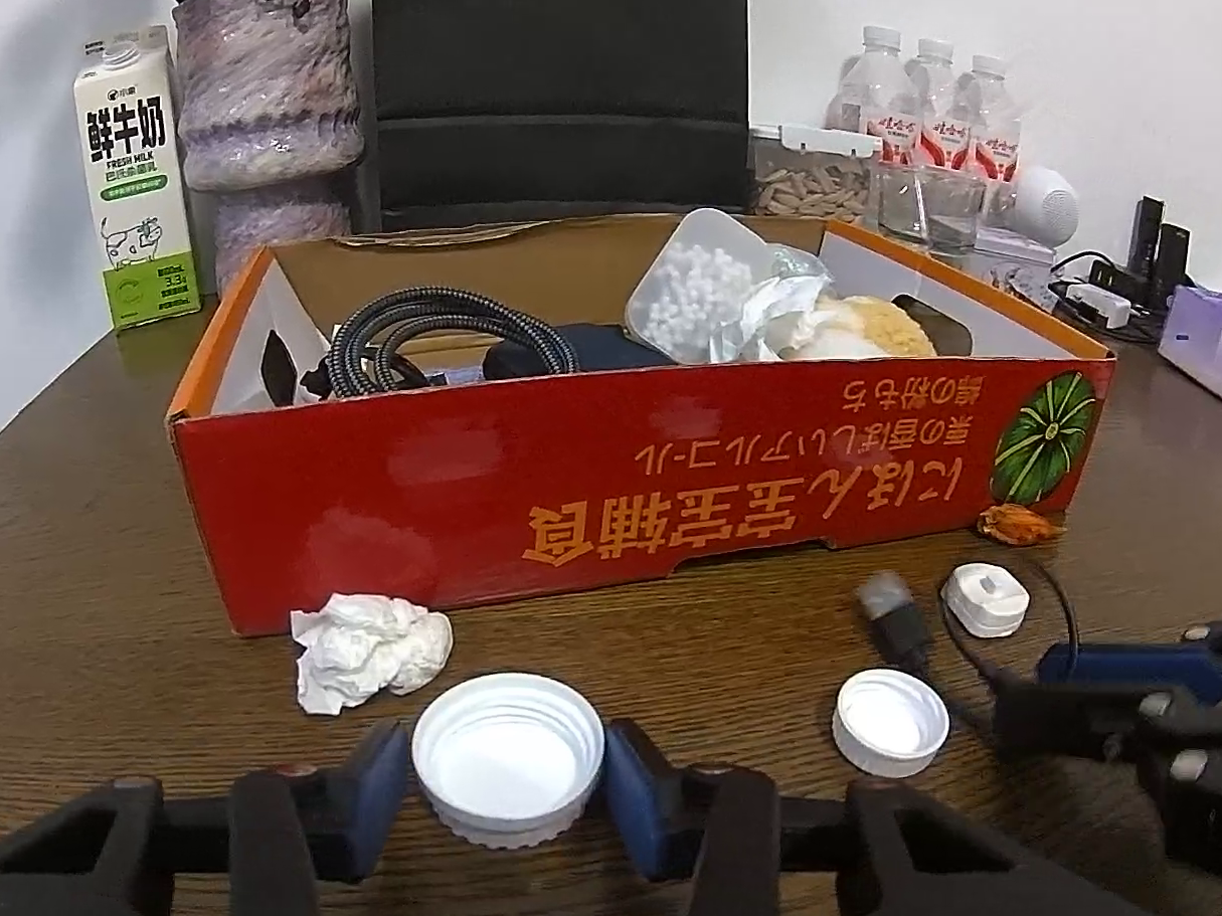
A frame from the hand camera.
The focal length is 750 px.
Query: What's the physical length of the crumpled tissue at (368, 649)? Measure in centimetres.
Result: 4.0 cm
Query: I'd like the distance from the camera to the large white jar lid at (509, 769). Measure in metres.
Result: 0.147 m
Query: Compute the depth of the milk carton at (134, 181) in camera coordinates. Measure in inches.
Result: 17.8 in
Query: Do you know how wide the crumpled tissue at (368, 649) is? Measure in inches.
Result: 1.0 in
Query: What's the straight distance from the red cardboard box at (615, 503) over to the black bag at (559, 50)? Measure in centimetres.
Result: 38.4 cm
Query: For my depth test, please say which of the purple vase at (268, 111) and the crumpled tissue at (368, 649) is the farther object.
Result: the purple vase
